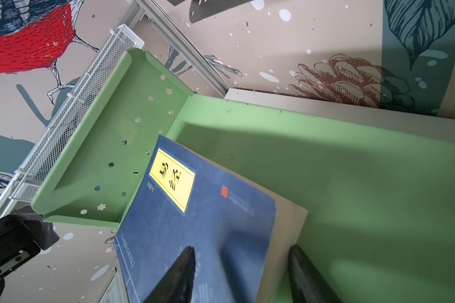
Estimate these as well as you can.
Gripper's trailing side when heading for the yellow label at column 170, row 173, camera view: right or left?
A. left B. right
B
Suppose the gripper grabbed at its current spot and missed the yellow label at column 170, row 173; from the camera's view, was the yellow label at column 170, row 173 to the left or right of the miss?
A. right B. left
B
